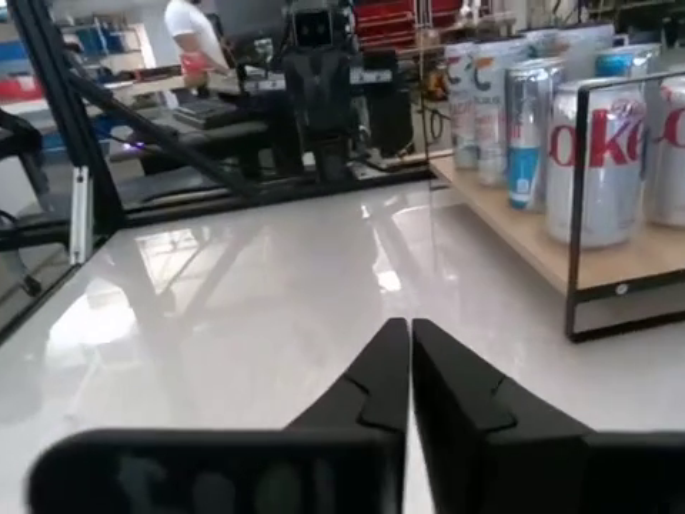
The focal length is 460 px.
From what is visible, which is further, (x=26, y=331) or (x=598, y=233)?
(x=26, y=331)

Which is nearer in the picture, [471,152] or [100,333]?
[100,333]

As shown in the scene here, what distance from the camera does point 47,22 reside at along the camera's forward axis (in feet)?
2.003

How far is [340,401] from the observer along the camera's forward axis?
2.59 inches

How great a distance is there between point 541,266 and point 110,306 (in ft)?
1.379

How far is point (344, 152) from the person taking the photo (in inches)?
27.79

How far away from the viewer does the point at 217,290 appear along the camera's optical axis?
487 millimetres

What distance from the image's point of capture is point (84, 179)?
68.9 centimetres

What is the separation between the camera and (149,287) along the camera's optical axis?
1.688 feet

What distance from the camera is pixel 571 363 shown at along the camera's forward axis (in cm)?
31.2

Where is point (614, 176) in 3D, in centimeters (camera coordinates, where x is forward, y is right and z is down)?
(33.2, 20.3, -6.0)

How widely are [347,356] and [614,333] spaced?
0.660ft

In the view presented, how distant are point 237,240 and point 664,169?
474 mm

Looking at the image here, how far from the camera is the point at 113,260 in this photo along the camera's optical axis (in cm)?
60.9

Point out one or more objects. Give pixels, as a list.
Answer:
- person (201, 34)

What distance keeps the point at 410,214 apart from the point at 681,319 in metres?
0.342

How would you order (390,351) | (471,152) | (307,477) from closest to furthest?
(307,477) → (390,351) → (471,152)

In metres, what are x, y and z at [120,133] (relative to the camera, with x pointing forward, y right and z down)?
(0.771, -0.362, -0.202)
